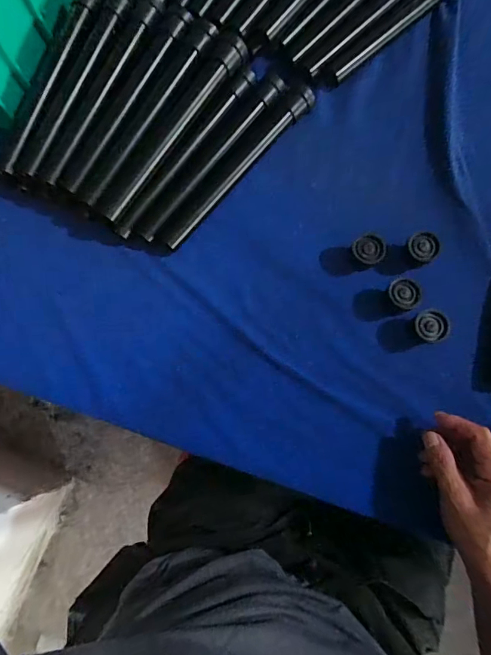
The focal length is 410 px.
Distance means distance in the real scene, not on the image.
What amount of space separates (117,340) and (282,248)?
211 millimetres

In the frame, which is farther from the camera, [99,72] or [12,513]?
[12,513]

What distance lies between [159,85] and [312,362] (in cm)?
35.6

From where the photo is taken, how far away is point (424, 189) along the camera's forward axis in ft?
1.56

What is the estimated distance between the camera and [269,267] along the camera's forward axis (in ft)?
1.53

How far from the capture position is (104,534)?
106.1cm

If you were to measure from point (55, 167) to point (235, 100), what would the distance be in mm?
217

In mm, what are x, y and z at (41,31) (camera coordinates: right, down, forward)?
(-240, -349, 487)

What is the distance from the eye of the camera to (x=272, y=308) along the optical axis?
1.512 ft

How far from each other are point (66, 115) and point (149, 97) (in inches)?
3.79

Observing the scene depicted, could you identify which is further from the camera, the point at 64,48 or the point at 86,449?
the point at 86,449

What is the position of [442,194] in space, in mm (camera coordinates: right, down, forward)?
(225, -152, 472)

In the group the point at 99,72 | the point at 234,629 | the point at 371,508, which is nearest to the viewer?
the point at 234,629

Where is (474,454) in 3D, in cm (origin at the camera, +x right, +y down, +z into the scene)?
(21.1, 11.7, 38.0)

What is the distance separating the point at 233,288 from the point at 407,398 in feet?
0.72

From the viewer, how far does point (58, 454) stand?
3.631 ft

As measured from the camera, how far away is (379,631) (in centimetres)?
44.1

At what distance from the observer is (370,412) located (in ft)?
1.45

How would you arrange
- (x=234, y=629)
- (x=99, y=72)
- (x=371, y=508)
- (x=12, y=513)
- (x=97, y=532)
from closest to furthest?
(x=234, y=629) < (x=371, y=508) < (x=99, y=72) < (x=12, y=513) < (x=97, y=532)

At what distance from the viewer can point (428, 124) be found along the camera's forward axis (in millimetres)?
491

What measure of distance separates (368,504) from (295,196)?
34.6cm

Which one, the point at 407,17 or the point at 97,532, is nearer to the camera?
the point at 407,17

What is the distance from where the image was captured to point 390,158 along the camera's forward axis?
0.49 metres
